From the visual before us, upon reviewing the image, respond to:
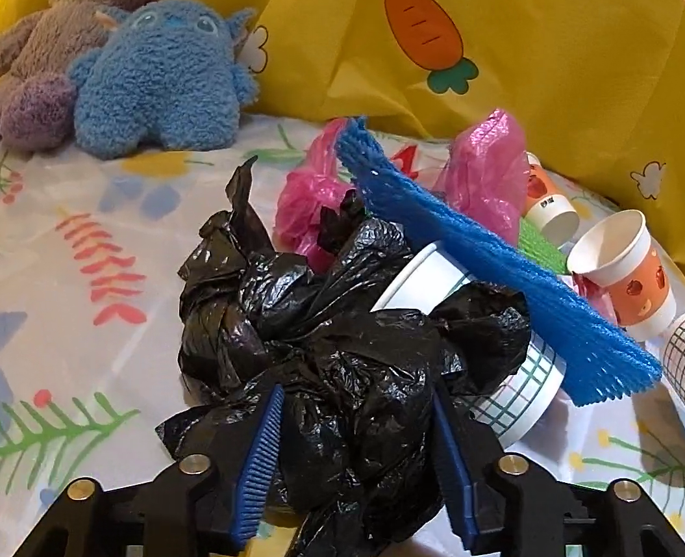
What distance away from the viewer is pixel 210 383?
0.143 m

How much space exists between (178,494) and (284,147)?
1.181 feet

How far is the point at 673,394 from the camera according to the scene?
209 mm

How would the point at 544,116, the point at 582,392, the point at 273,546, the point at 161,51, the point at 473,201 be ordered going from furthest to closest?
the point at 544,116 > the point at 161,51 > the point at 473,201 > the point at 582,392 > the point at 273,546

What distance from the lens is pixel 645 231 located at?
0.209 meters

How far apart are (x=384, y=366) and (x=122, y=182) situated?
0.888 feet

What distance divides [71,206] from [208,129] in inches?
5.75

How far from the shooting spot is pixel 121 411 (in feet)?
0.453

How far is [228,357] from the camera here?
0.138 metres

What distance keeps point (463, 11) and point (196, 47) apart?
31.3 cm

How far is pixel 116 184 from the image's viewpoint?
10.65 inches

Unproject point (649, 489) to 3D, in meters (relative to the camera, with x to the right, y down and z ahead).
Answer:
(0.169, 0.114, 0.145)

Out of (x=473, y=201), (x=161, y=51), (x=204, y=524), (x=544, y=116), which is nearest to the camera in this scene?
(x=204, y=524)

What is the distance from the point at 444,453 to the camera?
87 millimetres

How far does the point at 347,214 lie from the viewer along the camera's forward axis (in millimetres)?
172

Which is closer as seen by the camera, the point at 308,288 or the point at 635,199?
the point at 308,288

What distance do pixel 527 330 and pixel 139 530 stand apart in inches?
4.81

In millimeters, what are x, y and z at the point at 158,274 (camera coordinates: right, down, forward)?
(-105, -3, 208)

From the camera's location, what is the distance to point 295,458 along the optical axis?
0.336 ft

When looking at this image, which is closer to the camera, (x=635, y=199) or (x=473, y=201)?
(x=473, y=201)

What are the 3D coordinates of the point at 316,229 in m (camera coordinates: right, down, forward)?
(-0.014, -0.027, 0.218)

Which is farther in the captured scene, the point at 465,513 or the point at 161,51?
the point at 161,51

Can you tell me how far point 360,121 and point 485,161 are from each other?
6.6 centimetres
